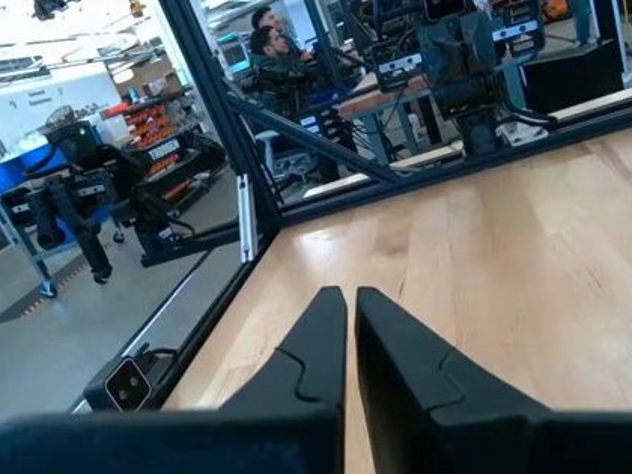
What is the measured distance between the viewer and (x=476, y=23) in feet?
1.767

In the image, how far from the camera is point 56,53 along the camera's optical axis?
5.124 m

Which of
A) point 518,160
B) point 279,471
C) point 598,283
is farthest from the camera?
point 518,160

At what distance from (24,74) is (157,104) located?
4.969 ft

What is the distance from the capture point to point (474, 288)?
44.4cm

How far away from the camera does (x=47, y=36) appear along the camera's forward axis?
504.6 cm

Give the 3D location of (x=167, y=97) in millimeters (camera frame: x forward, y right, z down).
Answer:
(4749, -1475, -1391)

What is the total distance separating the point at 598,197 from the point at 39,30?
596.5cm

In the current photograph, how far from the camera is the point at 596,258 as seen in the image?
413 mm

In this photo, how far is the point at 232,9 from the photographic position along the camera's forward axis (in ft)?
14.834

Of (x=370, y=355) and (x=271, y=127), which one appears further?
(x=271, y=127)

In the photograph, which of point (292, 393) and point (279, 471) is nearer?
point (279, 471)

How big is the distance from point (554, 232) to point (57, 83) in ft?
18.896

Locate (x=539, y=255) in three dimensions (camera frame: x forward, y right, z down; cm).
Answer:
(45.2, 20.6, 1.6)

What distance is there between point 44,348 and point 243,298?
3.008 meters

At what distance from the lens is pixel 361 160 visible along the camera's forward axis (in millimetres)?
762

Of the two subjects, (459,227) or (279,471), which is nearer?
(279,471)

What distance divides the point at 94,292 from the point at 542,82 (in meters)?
3.395

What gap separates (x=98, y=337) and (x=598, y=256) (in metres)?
2.989

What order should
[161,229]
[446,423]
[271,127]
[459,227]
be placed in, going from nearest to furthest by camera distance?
[446,423] < [459,227] < [271,127] < [161,229]

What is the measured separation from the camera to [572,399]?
0.295 metres

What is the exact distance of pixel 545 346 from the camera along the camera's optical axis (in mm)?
343

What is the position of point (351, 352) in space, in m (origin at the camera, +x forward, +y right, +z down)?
(0.416, 0.030, 0.098)
